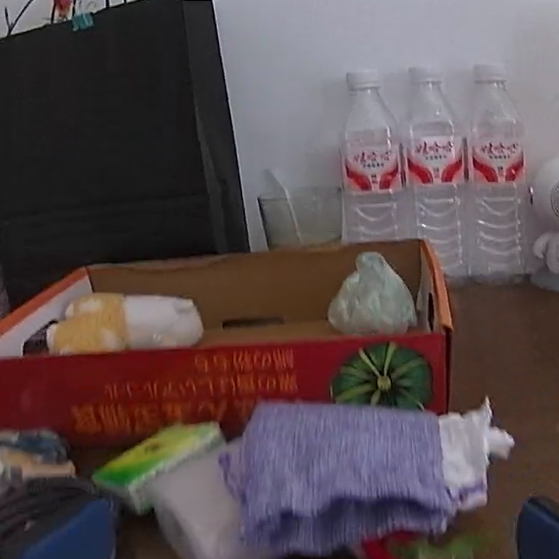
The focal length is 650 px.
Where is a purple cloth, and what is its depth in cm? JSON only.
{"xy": [317, 477], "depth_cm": 25.7}
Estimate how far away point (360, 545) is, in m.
0.235
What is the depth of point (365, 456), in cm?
27.4
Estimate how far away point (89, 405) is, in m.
0.392
